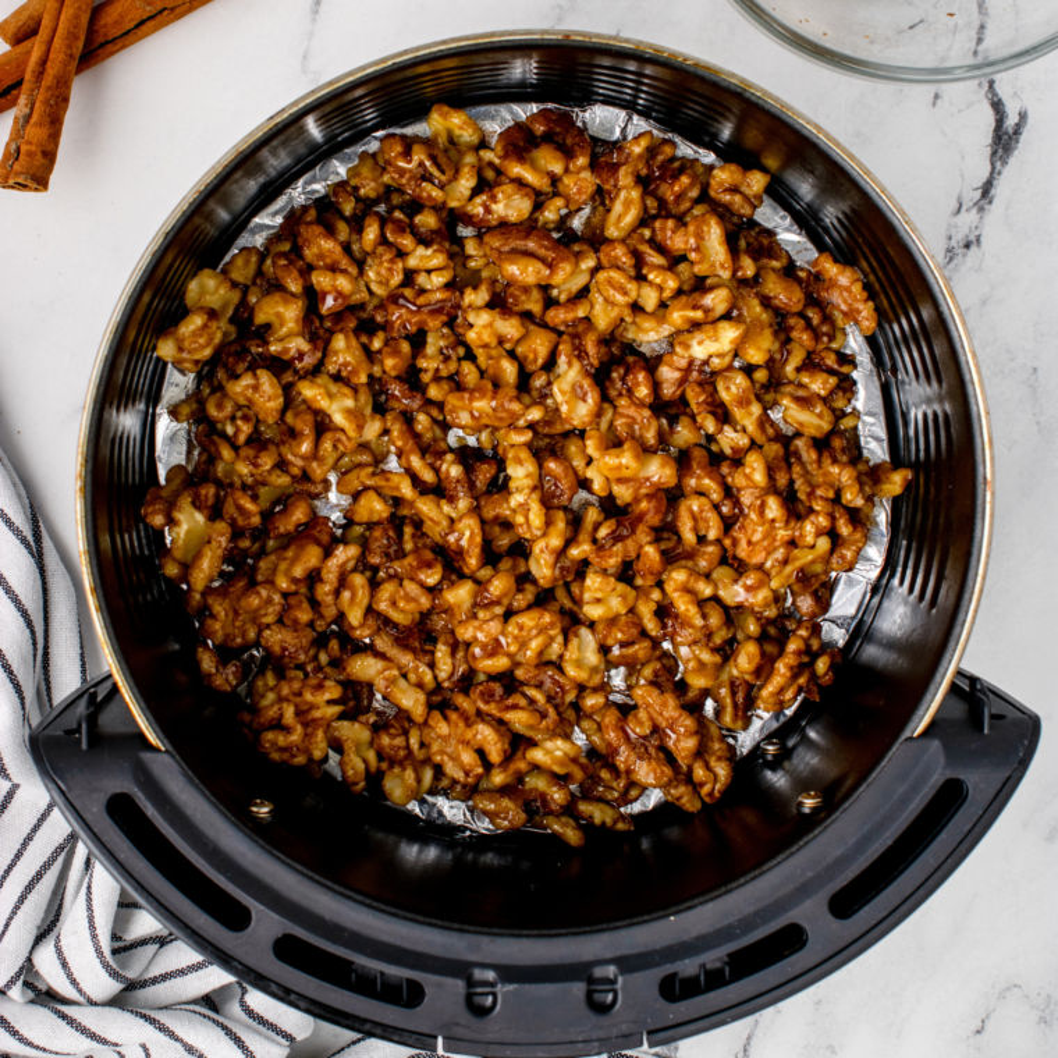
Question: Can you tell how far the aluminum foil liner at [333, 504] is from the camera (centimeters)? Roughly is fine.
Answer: 34 cm

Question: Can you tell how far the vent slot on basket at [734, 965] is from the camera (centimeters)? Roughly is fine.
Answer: 31 cm

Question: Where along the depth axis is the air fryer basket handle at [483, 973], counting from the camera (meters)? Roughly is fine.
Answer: 0.30 m

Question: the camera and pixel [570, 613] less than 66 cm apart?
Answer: yes

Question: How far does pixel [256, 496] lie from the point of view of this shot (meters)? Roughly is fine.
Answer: 0.33 m

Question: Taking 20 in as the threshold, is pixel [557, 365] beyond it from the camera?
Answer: no

